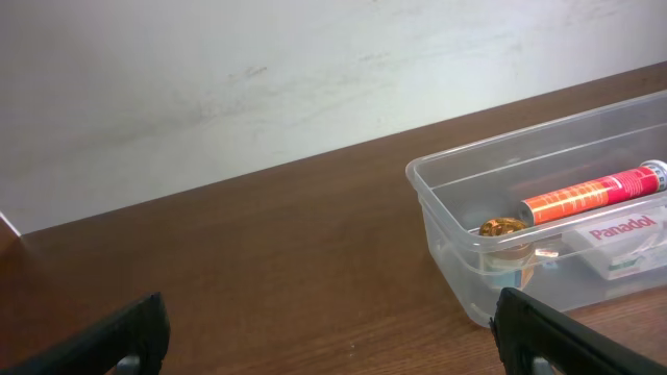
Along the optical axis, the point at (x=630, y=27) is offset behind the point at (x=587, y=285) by 345 mm.
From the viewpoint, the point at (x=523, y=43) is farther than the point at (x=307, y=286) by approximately 239 mm.
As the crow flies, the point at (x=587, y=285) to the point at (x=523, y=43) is 487 mm.
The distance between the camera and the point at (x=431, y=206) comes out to 263 mm.
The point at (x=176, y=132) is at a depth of 576 mm.
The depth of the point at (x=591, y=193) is 328 mm.
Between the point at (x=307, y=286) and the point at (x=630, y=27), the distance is 720 mm.
